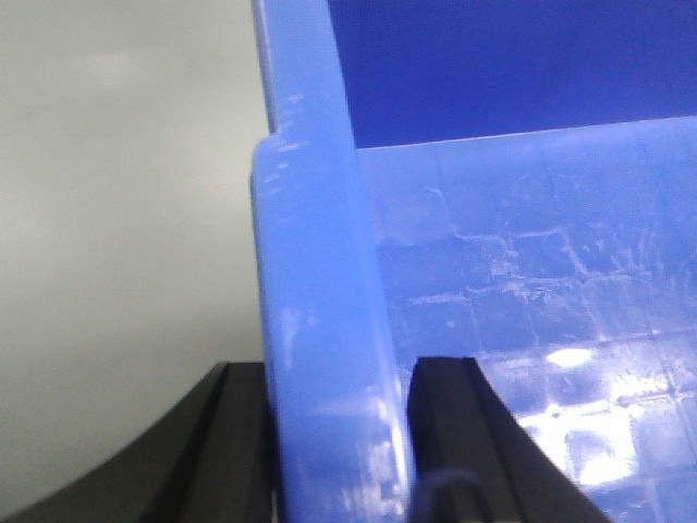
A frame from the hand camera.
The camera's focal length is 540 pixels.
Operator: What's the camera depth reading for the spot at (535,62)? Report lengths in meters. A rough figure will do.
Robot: 0.26
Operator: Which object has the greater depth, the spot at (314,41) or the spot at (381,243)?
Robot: spot at (381,243)
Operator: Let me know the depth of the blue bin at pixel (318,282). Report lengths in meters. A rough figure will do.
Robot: 0.08
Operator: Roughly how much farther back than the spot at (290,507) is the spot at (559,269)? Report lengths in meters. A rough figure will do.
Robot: 0.21
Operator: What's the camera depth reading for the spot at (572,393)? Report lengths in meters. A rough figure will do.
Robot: 0.26
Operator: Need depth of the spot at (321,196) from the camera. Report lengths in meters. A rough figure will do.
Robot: 0.09
